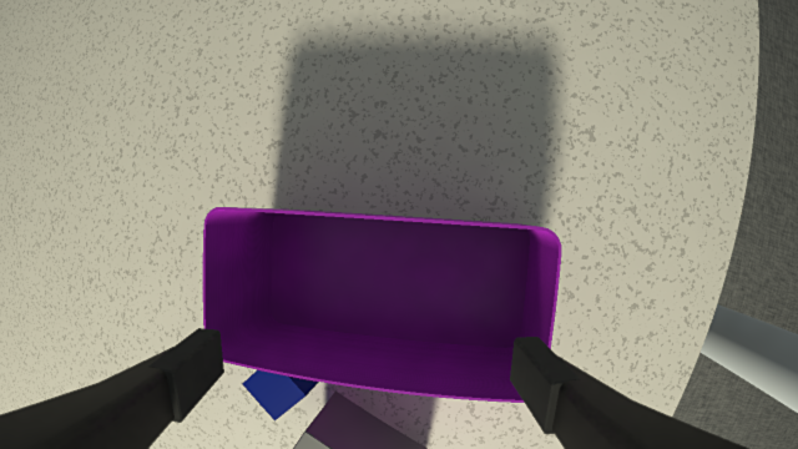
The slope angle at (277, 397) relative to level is 0 degrees.
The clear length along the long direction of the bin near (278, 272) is 19 cm.
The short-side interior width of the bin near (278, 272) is 9 cm.
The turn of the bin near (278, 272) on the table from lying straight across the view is 4 degrees.
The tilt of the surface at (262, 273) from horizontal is 90 degrees.
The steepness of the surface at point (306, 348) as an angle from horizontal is 90 degrees.
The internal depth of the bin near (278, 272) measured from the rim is 9 cm.
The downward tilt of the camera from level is 81 degrees.
